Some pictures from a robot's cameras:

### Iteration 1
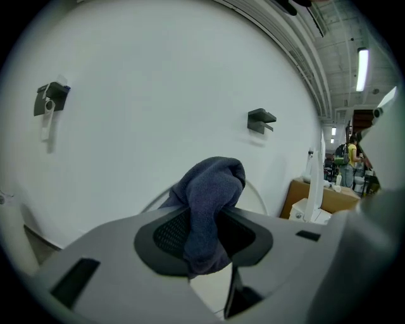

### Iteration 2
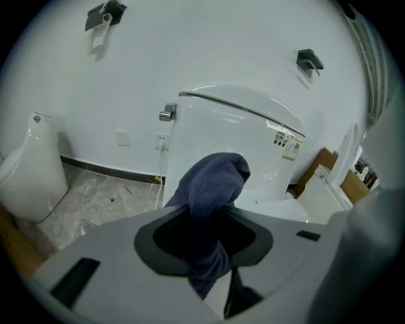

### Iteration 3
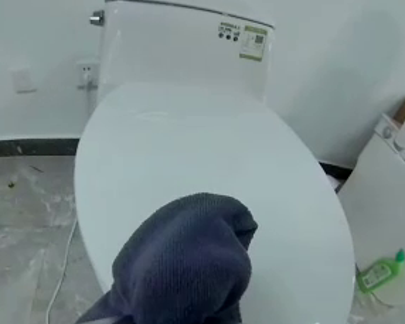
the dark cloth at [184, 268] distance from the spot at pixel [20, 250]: 696 millimeters
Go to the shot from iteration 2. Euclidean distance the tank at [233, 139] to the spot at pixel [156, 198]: 612 millimeters
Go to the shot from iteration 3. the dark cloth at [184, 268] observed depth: 88 millimeters
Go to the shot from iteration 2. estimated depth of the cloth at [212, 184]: 86 millimeters
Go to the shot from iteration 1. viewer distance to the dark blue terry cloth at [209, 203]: 79 millimeters
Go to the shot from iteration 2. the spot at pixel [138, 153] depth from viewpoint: 522 millimeters
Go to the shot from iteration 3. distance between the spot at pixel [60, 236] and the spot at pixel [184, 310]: 660 millimeters
